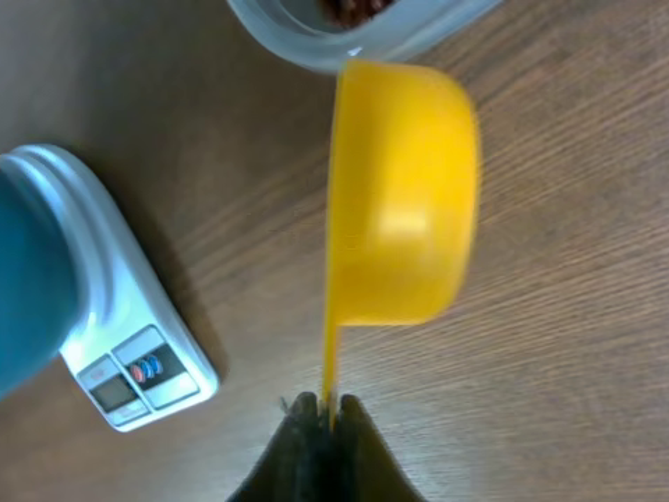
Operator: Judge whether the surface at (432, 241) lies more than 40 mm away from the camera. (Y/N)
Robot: Y.
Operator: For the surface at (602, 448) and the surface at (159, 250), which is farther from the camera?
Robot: The surface at (159, 250).
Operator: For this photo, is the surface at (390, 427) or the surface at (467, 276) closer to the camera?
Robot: The surface at (467, 276).
